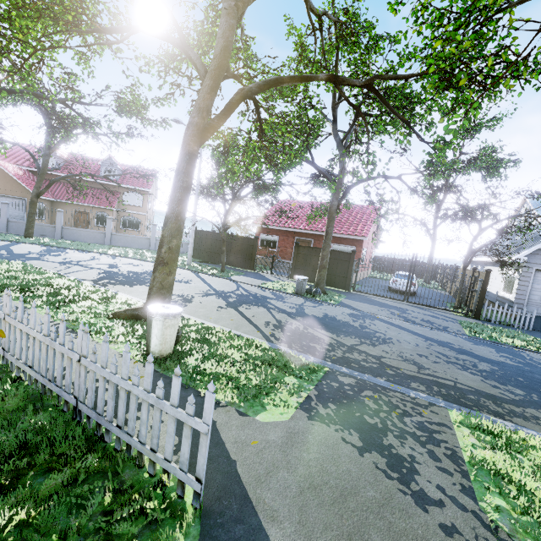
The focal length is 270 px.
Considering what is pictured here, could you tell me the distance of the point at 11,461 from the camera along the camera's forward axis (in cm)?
249

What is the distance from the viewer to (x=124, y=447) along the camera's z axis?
3.07m

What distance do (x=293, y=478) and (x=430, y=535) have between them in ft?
4.45

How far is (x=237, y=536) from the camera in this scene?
91.5 inches

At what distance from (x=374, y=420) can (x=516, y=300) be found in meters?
15.8

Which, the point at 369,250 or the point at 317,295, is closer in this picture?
the point at 317,295

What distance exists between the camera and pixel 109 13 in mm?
9891

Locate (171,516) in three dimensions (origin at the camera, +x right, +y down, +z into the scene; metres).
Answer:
(-0.88, 2.19, 2.40)

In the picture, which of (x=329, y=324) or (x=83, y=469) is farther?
(x=329, y=324)

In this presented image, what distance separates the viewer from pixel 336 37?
13.1 meters

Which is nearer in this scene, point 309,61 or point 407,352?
point 407,352

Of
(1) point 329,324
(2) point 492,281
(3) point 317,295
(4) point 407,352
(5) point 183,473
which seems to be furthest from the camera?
(2) point 492,281

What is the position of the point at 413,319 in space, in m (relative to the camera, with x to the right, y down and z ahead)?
(6.51, 2.25, 12.28)

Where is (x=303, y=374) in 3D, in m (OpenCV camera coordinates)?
(0.69, 2.14, 5.55)

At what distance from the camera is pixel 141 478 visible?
2686 millimetres

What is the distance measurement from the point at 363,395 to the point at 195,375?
123 inches

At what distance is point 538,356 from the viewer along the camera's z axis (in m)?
9.55

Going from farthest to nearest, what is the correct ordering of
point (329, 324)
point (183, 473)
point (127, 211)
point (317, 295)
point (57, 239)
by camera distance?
point (127, 211), point (57, 239), point (317, 295), point (329, 324), point (183, 473)

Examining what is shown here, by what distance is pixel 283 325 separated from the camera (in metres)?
8.82

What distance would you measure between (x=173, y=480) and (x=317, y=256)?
15.9 meters

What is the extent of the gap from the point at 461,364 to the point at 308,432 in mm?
6116

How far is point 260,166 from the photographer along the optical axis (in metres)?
10.4

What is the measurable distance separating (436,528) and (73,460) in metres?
3.67
